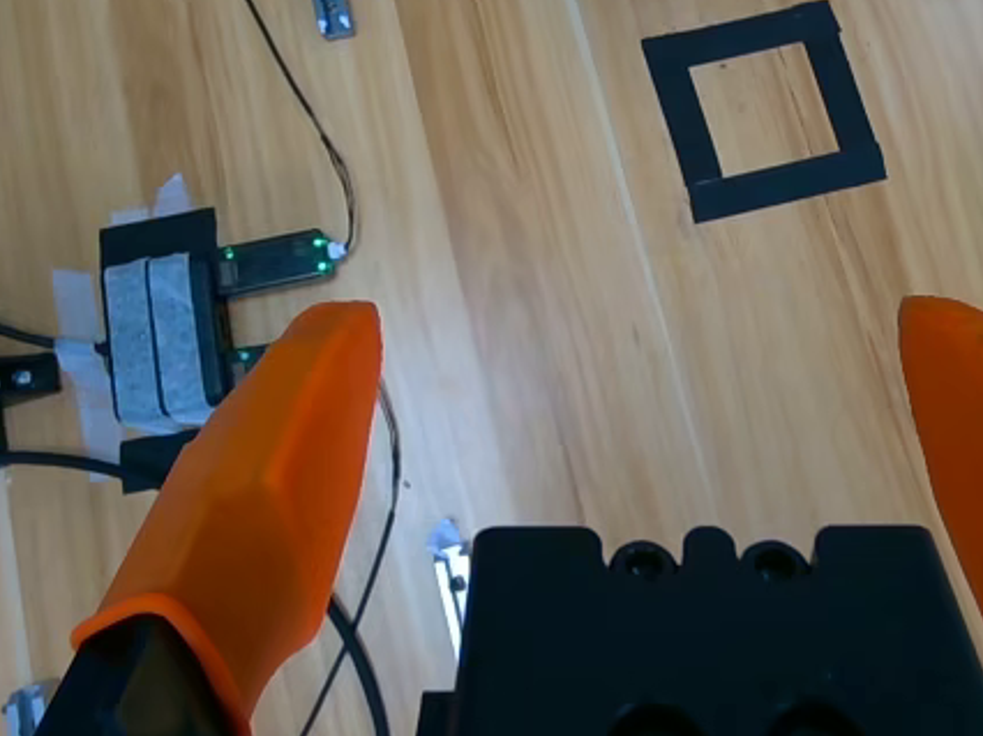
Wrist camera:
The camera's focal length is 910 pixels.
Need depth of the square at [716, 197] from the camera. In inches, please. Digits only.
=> 17.9
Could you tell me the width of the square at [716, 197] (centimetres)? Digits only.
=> 9.9
